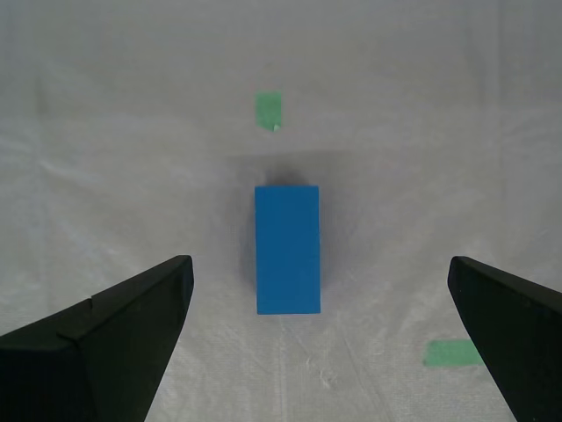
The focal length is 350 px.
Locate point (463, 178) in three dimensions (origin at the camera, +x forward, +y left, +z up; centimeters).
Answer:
(25.1, -12.7, 2.6)

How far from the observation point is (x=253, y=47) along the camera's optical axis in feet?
0.832

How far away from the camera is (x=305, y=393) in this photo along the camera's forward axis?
253 mm

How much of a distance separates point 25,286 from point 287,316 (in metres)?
0.198

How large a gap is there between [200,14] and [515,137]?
248 mm

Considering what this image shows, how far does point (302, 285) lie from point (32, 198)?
0.696 feet

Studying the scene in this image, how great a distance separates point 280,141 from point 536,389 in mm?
209

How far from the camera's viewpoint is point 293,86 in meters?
0.253

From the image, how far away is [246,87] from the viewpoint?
254 mm

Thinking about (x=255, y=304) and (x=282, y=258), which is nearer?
(x=282, y=258)

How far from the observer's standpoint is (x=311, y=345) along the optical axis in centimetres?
25.3

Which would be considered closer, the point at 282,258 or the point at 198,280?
the point at 282,258

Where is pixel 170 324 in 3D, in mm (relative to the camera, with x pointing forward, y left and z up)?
(90, 31, -29)

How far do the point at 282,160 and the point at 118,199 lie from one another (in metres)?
0.125

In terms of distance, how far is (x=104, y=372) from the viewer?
2.52 inches

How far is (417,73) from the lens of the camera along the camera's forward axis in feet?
0.827

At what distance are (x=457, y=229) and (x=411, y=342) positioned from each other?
89mm

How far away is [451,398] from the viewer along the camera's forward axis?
25.1 centimetres

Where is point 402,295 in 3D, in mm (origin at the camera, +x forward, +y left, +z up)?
(252, -83, -60)

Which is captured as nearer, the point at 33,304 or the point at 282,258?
the point at 282,258

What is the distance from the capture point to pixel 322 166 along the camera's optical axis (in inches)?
9.95
